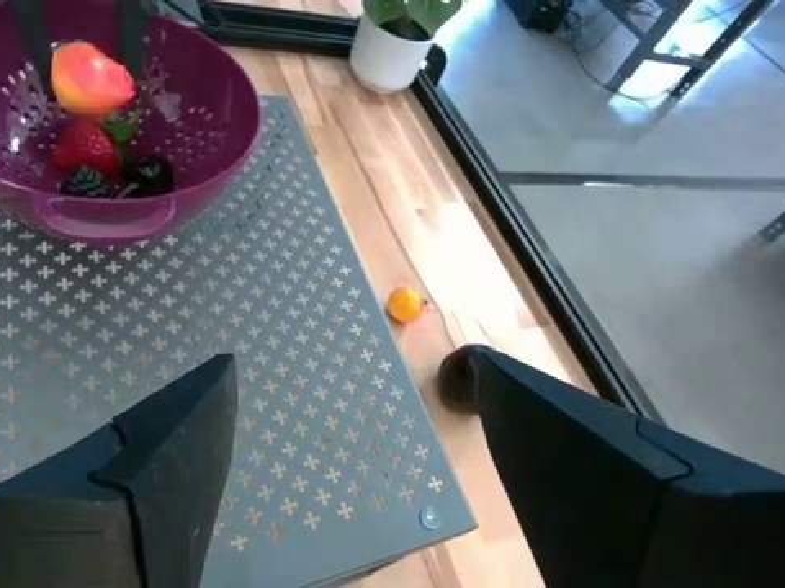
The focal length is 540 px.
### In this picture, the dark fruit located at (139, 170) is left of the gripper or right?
To bring the tool in line with the dark fruit located at (139, 170), nudge it left.

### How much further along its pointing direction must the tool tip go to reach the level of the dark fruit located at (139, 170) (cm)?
Along where the gripper points, the separation between its tips and the dark fruit located at (139, 170) is 19.0 centimetres.

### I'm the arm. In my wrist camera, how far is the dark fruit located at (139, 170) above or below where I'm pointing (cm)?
To bring the jaws onto the dark fruit located at (139, 170) vertically in the wrist view, the gripper should travel 1.6 centimetres up.

